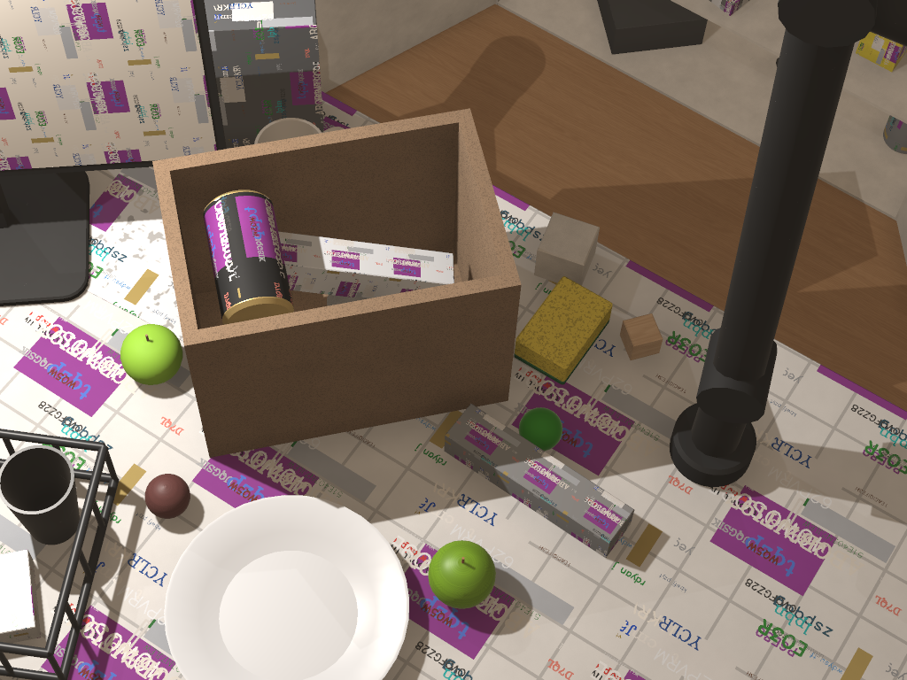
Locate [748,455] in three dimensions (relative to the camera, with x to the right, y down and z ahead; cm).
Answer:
(28.4, 11.1, 163.0)

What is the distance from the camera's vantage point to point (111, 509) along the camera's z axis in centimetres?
161.5

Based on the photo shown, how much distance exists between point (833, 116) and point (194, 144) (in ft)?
2.301

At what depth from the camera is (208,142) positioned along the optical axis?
5.440ft

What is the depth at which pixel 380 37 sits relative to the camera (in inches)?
117.59

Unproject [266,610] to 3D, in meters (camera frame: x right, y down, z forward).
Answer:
(-0.174, 0.251, 1.571)

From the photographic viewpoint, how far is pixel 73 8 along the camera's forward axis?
147.3 centimetres

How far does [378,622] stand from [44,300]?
0.490 m

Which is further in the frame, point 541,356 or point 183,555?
point 541,356

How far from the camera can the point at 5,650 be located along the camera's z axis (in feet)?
4.823

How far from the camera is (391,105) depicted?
3006 millimetres

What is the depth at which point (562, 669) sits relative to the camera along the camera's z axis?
1.554 metres

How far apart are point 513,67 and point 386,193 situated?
4.748 feet

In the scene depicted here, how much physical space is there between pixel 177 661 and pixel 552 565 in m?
0.360

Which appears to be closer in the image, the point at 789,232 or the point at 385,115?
the point at 789,232

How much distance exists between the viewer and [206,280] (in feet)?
5.650
